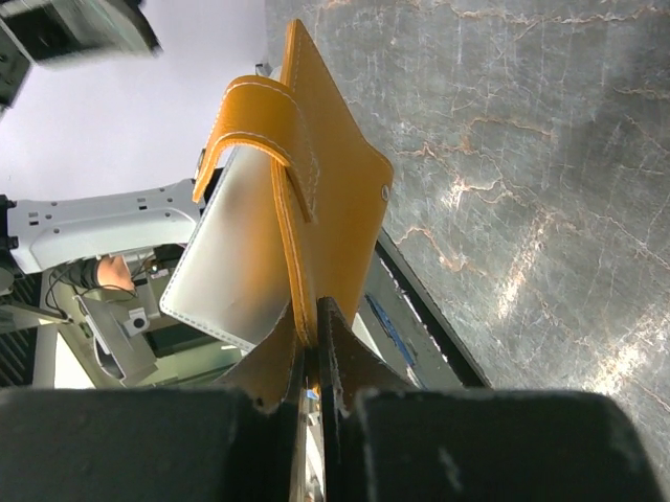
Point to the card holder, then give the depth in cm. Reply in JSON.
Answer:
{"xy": [327, 188], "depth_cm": 14.8}

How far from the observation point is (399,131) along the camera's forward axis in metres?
0.352

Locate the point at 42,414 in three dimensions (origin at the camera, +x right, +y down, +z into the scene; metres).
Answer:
(-0.021, 0.012, 0.032)

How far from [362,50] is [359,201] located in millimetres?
257

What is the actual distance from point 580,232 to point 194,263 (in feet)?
0.570

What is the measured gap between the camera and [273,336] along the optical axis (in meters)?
0.105

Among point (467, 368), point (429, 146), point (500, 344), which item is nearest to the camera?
point (500, 344)

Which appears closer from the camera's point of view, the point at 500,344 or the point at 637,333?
the point at 637,333

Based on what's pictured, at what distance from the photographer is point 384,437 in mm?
32

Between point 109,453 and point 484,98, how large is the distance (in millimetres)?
262

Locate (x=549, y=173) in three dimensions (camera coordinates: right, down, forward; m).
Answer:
(0.103, -0.038, 0.222)

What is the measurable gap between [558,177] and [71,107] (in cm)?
72.5

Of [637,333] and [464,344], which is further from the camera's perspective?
[464,344]

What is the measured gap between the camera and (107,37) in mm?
162

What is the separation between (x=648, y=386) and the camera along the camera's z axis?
0.198m

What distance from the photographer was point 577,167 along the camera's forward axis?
8.09 inches

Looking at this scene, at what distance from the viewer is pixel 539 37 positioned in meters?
0.207

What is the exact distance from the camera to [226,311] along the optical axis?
0.456 ft
